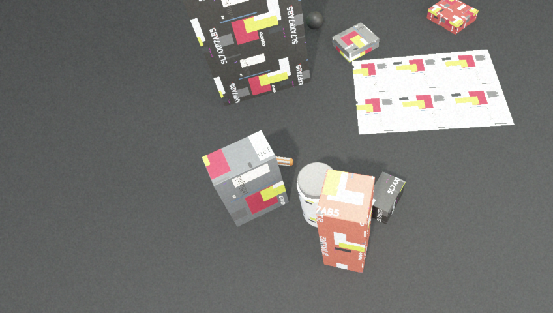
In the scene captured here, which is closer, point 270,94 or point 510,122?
point 510,122

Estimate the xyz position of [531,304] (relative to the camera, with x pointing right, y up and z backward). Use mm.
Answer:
(389, -226, -625)

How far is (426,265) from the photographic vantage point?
680mm

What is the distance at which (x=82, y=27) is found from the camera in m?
1.193

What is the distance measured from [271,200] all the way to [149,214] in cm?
25.6

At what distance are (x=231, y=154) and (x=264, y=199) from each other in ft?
0.386

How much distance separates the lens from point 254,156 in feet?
2.155

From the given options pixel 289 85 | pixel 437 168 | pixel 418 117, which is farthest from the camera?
pixel 289 85

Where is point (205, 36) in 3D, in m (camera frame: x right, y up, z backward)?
(-0.135, 0.228, -0.775)

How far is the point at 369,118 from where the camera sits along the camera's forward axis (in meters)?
0.861

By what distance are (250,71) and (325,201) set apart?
423 millimetres

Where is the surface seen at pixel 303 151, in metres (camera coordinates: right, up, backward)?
(0.056, 0.010, -0.841)

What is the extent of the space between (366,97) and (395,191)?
264mm

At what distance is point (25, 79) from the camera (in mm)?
1103

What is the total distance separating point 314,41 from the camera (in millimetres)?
1013

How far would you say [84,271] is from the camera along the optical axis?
769 millimetres

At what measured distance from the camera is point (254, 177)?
2.187ft

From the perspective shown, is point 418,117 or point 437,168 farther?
point 418,117

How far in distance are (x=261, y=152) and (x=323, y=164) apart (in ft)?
0.338

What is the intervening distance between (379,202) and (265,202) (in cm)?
20.0

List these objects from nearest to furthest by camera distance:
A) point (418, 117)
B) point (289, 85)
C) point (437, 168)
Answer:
1. point (437, 168)
2. point (418, 117)
3. point (289, 85)

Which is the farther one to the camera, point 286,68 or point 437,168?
point 286,68

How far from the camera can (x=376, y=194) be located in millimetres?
710
